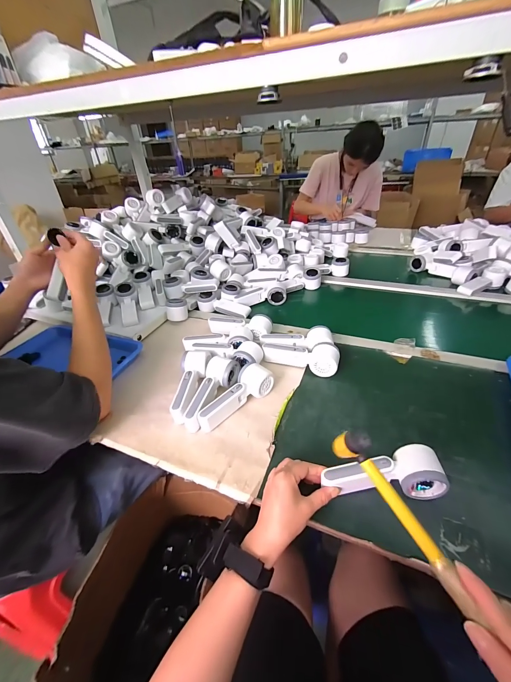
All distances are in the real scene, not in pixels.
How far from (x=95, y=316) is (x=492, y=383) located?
80.2cm

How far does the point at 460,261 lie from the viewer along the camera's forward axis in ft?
3.136

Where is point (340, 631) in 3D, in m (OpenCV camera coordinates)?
(0.137, 0.470, 0.456)

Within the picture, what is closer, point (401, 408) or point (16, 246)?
point (401, 408)

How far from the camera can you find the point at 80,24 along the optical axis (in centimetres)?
108.2

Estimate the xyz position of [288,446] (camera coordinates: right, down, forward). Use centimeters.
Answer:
(5.6, 18.0, 48.0)

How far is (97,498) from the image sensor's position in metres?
0.594

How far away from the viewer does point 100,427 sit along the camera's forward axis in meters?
0.533

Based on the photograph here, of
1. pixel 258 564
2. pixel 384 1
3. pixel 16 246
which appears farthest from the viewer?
pixel 16 246

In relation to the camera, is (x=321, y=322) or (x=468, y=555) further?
(x=321, y=322)

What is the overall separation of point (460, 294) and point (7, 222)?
148.5cm

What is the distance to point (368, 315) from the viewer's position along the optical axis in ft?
6.438

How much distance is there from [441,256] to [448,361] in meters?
0.525

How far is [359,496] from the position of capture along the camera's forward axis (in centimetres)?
38.7

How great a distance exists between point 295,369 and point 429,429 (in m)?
0.270

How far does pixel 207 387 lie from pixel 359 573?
0.435 m

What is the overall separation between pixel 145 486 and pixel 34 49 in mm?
1392

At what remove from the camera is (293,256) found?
1052 mm

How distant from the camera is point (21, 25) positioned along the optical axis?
94.4 centimetres

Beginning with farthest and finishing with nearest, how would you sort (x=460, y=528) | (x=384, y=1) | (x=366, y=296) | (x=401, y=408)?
(x=366, y=296), (x=384, y=1), (x=401, y=408), (x=460, y=528)

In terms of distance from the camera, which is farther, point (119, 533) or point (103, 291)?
point (103, 291)

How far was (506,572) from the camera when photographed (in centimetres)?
32.6

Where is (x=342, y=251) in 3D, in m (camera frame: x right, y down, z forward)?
(0.352, -0.362, 1.143)
